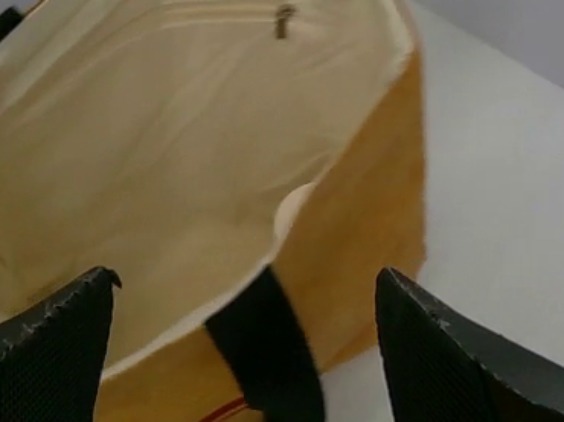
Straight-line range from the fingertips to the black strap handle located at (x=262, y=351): 3.4 inches.
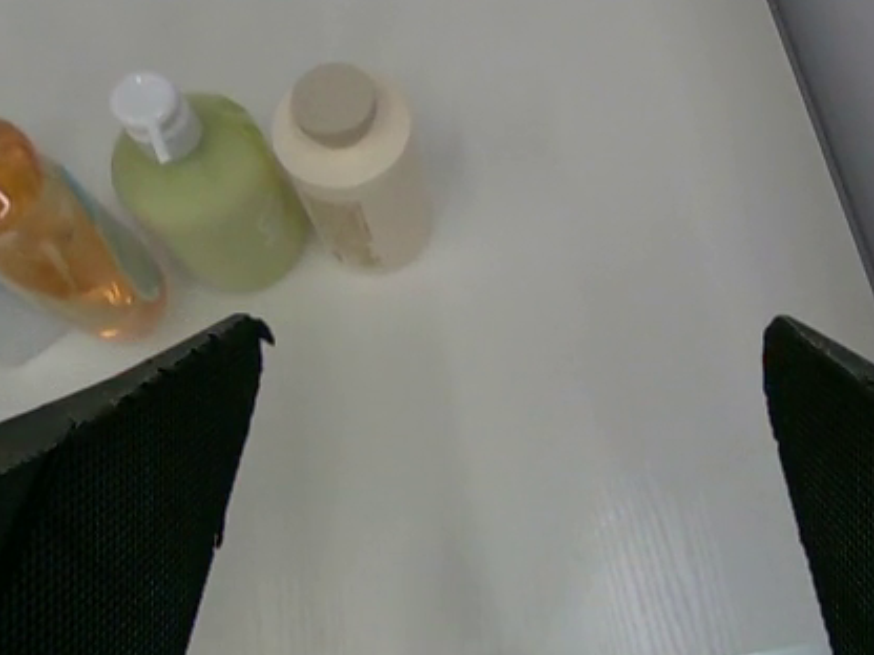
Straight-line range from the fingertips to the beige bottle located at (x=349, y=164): 10.2 inches.
